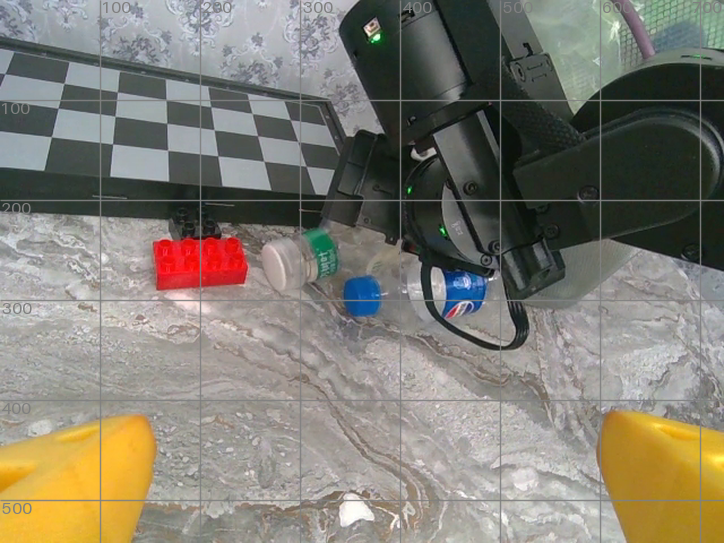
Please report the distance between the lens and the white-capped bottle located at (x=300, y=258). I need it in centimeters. 33.6 cm.
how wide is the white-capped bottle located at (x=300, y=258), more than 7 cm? No.
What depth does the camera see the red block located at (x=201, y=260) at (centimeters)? 32.6 cm.
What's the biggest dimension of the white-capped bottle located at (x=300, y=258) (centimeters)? 5.9 cm.
